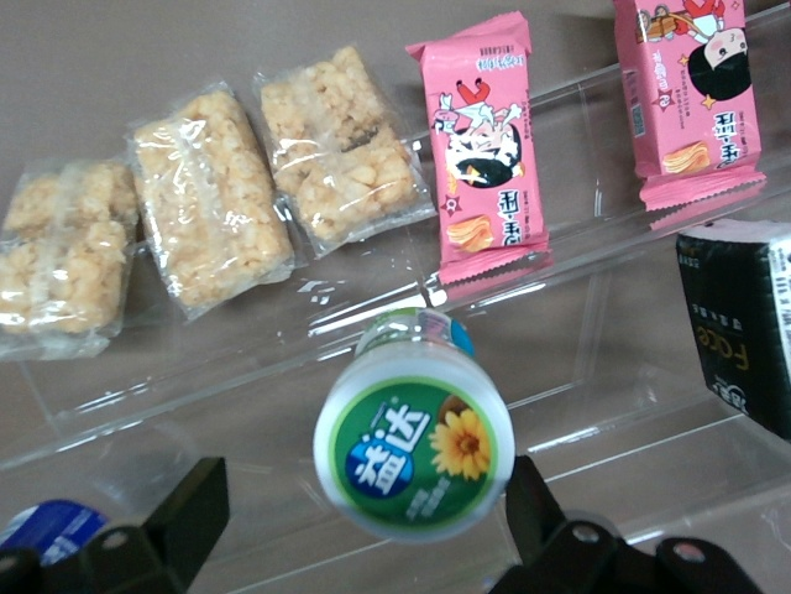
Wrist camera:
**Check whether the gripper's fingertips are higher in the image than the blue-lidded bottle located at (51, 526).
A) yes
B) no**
A) yes

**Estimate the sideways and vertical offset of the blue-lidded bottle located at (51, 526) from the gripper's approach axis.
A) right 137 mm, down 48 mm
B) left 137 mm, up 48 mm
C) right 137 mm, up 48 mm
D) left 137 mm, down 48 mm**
D) left 137 mm, down 48 mm

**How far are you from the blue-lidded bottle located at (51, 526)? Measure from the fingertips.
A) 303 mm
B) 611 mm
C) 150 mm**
C) 150 mm

